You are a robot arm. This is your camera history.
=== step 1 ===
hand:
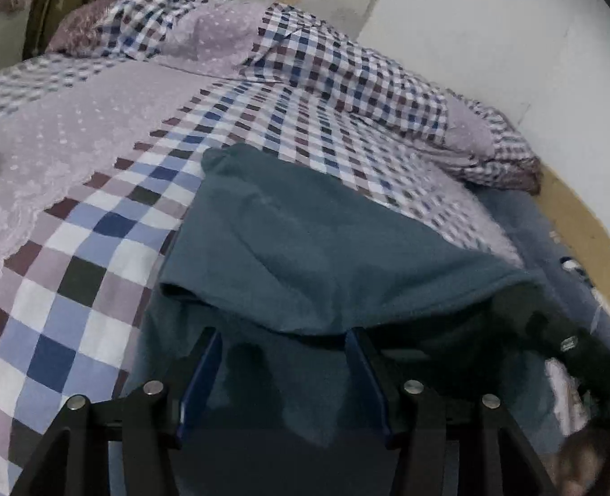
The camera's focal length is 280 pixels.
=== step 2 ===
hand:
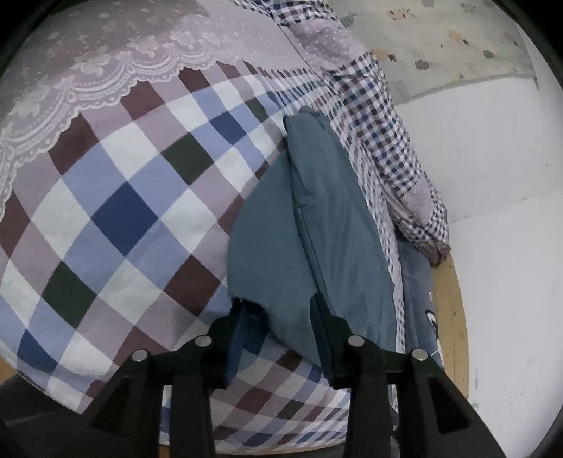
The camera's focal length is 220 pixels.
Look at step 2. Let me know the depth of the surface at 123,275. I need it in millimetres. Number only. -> 78
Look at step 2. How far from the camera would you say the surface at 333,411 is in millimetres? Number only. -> 201
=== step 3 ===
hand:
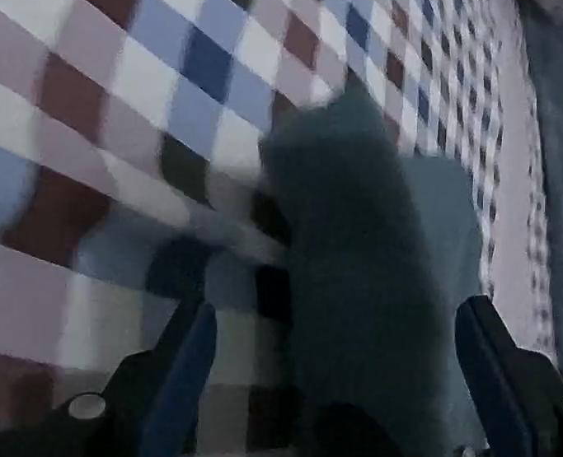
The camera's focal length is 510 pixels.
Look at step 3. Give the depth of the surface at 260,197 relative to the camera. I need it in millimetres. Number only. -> 230
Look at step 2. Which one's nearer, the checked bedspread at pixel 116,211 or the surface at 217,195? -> checked bedspread at pixel 116,211
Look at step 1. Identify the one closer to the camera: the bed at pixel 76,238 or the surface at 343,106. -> bed at pixel 76,238
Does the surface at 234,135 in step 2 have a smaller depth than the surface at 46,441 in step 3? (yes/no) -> no
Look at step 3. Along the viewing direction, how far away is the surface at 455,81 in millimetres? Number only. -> 467
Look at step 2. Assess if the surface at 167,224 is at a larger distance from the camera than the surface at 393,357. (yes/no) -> yes
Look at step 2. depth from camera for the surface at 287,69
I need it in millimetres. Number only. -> 346
